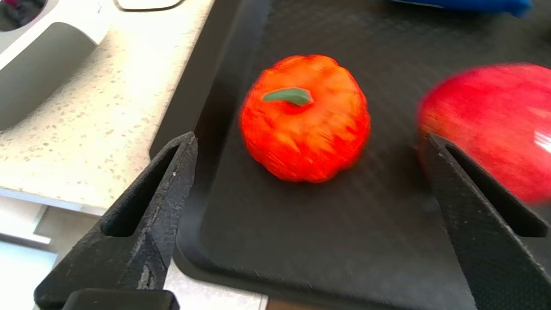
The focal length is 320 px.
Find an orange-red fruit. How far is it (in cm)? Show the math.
Pixel: (305, 118)
Edges: (250, 153), (359, 86)
Apparent size = √((359 - 250)² + (153 - 86)²) = 128 px
Real size ≈ 7.9 cm
Distance from the camera = focal length · real size / apparent size = 320 · 7.9 / 128 = 19.8 cm
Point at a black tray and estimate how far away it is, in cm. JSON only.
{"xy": [312, 248], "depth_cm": 20.6}
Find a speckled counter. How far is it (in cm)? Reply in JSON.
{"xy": [91, 136], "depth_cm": 26.5}
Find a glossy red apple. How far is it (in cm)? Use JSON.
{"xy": [508, 125], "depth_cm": 15.3}
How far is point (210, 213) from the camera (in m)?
0.220
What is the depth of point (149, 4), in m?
0.333
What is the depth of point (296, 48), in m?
0.292
